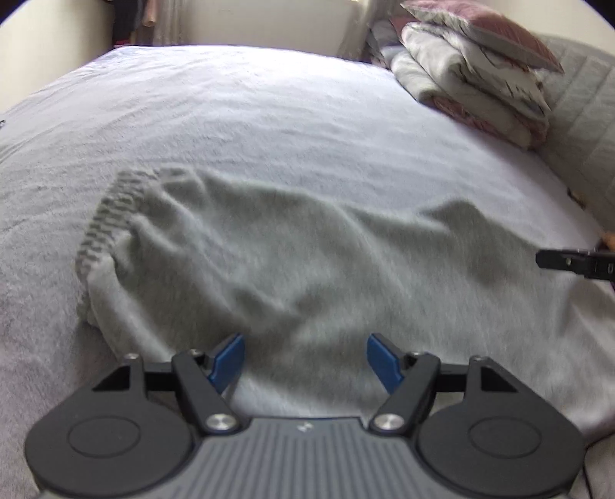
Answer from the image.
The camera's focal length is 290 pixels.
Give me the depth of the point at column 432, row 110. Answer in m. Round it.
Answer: about 0.71 m
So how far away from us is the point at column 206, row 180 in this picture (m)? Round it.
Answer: about 0.20 m
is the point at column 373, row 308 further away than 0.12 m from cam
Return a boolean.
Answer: true
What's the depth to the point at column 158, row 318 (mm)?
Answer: about 139 mm
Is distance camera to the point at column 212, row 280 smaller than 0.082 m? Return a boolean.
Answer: false
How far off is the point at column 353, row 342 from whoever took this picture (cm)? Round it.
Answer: about 17 cm
